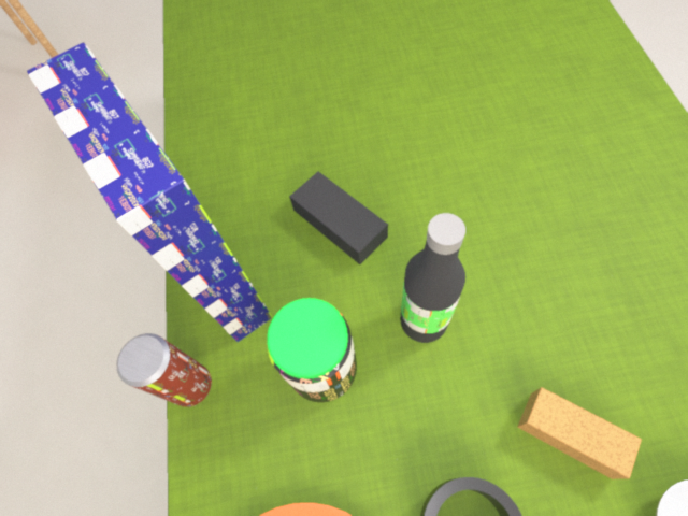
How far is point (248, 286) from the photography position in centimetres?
50.3

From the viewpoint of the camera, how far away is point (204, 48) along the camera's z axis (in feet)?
2.759

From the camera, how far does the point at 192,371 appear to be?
51.0 centimetres

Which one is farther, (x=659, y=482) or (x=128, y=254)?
(x=128, y=254)

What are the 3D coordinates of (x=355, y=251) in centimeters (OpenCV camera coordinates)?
(1.5, -0.9, 59.7)

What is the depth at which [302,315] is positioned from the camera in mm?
456

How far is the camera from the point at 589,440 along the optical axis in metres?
0.475

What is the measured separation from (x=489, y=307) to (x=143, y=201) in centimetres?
43.0

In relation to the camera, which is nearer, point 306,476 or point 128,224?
point 128,224

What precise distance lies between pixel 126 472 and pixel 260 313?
0.872m

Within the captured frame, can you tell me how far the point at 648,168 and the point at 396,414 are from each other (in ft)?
1.643

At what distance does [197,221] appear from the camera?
37.3cm

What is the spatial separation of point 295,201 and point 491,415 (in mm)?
365

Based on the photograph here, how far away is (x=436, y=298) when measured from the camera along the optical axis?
1.457 ft

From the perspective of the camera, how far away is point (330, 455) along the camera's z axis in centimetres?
52.4

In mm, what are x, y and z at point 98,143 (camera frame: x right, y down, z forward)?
(-187, -87, 353)

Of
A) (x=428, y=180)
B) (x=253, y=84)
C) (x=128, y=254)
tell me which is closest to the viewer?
(x=428, y=180)
